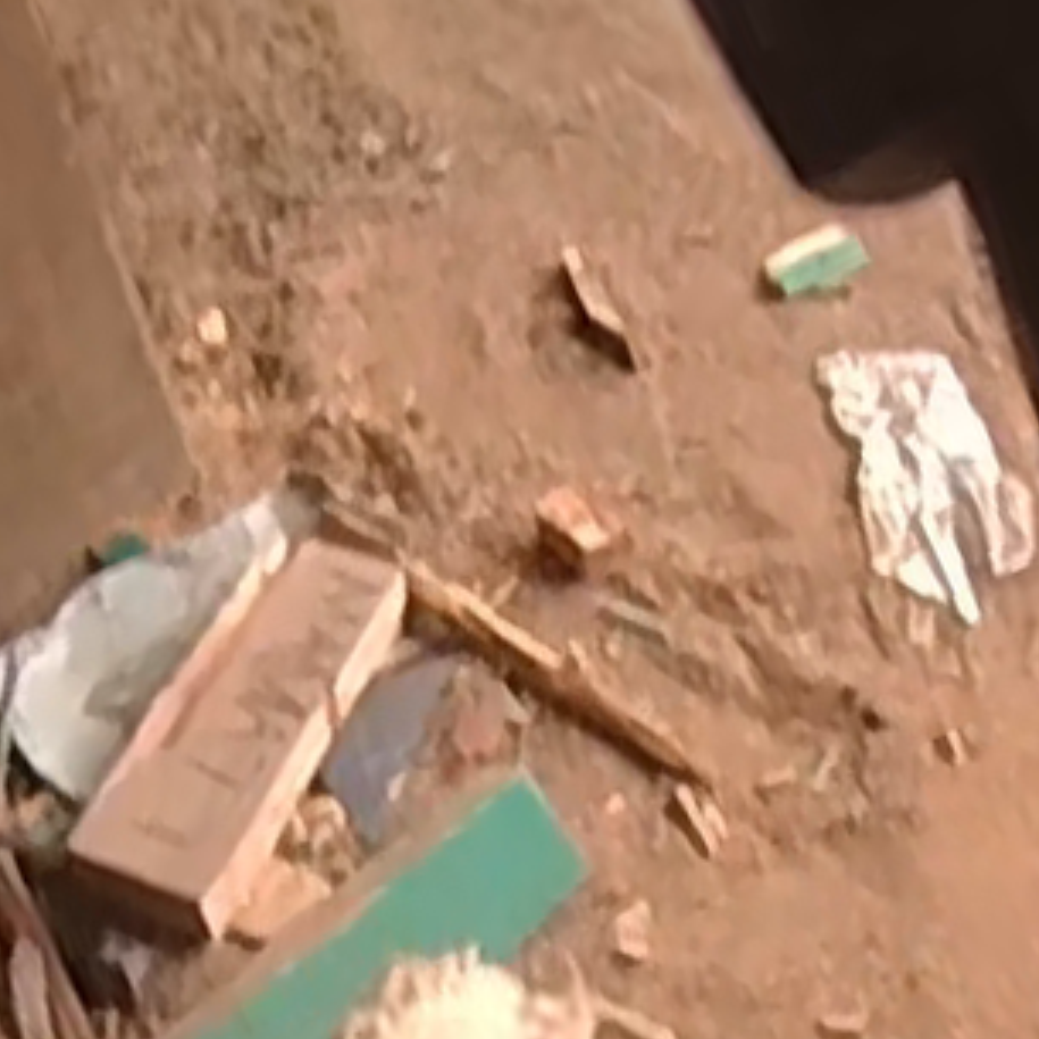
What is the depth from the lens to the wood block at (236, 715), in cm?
81.0
